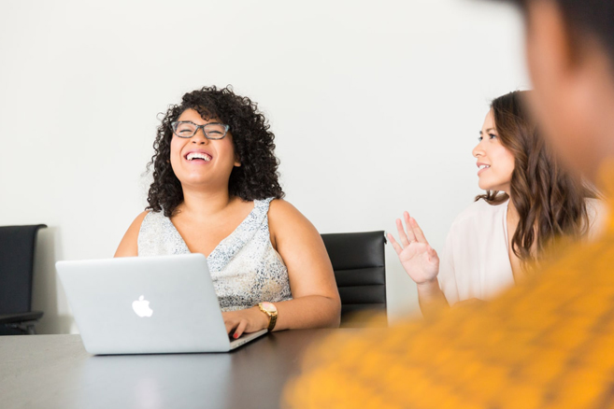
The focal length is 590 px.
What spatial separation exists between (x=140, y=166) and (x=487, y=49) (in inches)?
79.3

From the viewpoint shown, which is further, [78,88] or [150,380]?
[78,88]

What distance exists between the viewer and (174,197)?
213 cm

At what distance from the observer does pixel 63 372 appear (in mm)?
1172

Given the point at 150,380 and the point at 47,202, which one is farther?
the point at 47,202

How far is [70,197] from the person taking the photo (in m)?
3.56

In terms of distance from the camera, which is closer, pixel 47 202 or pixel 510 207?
pixel 510 207

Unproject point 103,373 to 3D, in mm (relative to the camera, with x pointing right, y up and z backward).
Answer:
(-392, -326, -1130)

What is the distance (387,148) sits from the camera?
9.95ft

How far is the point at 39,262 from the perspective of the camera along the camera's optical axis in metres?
3.60

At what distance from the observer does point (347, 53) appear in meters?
3.12

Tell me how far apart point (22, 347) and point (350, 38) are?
226cm

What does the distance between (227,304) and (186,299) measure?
62cm

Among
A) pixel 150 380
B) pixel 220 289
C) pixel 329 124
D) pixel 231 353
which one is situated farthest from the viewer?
pixel 329 124

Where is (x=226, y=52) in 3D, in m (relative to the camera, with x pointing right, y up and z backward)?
(-0.46, 0.87, -3.35)

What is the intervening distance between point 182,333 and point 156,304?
8 cm

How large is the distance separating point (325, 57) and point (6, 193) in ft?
7.14

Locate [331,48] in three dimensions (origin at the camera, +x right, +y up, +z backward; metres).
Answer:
(0.13, 0.84, -3.15)

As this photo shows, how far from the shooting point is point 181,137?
2.05m

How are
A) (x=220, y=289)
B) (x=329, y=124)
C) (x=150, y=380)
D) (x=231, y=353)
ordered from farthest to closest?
1. (x=329, y=124)
2. (x=220, y=289)
3. (x=231, y=353)
4. (x=150, y=380)

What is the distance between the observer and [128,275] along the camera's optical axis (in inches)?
48.1

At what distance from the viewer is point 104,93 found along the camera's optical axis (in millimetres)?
3545

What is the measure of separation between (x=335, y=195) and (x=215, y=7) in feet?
4.29
